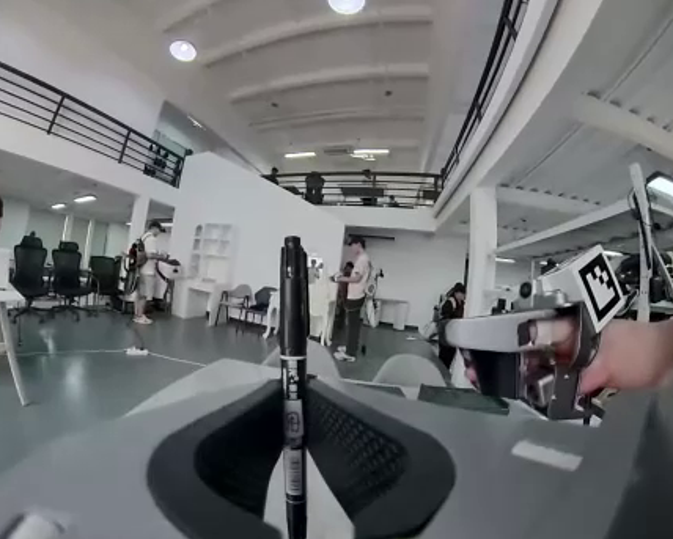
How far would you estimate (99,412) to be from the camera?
1.017 m

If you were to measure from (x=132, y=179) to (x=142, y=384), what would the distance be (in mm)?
4365

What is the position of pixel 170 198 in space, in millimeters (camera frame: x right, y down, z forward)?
(-3901, -1720, 4658)

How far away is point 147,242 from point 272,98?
5863mm

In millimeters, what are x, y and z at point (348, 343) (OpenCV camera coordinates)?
(195, 1120, 3544)

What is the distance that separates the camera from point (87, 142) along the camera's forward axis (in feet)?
8.586

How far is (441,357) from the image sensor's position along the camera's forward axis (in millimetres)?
4102

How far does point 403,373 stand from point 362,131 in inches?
338.91

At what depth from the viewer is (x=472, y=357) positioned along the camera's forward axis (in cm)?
23.2

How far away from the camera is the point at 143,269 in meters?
3.334

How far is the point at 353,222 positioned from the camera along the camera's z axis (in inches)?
219.38

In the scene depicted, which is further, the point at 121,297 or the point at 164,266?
the point at 164,266

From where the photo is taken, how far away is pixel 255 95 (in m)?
5.958

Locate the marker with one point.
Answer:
(294, 322)

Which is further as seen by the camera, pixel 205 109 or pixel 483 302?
pixel 205 109

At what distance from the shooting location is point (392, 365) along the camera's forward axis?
1138 mm

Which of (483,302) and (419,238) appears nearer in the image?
(483,302)

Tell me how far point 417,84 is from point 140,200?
7.589 m
